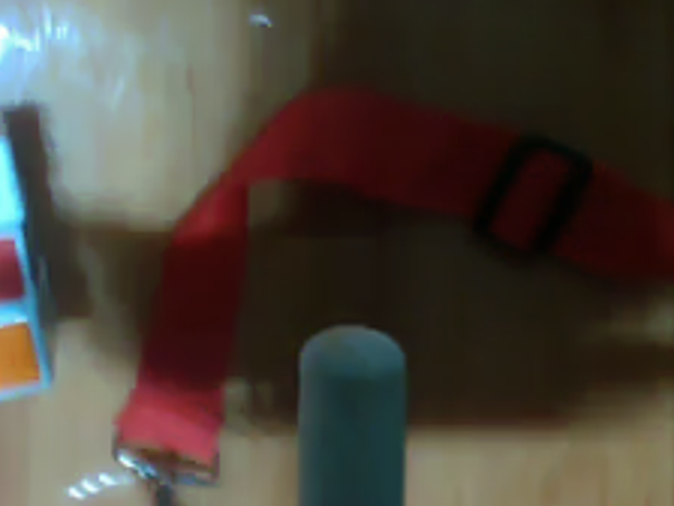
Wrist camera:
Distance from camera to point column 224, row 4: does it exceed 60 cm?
No.

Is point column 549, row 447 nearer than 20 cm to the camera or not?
No.

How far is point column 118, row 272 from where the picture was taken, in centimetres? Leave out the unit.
34.4

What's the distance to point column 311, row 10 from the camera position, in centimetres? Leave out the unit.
34.0

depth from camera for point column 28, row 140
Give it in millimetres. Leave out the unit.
333

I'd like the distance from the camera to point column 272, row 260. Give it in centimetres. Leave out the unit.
35.1

